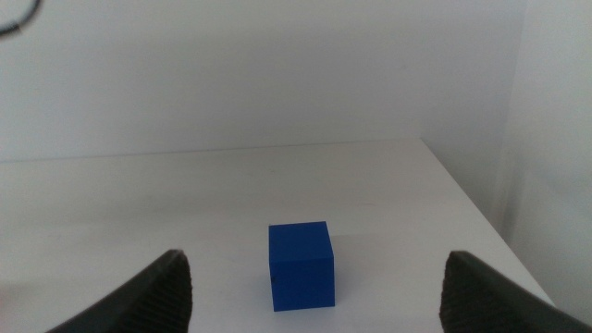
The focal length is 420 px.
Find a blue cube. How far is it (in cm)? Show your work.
Location: (301, 251)
Endpoints: (298, 224), (305, 308)
Apparent size = sqrt((305 - 298)**2 + (308 - 224)**2) = 84 px
True size ~ 6.7 cm
Distance from the camera = focal length * true size / apparent size = 420 * 6.7 / 84 = 33.5 cm
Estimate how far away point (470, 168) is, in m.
0.68
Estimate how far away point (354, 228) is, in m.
0.44
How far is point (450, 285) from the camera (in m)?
0.11
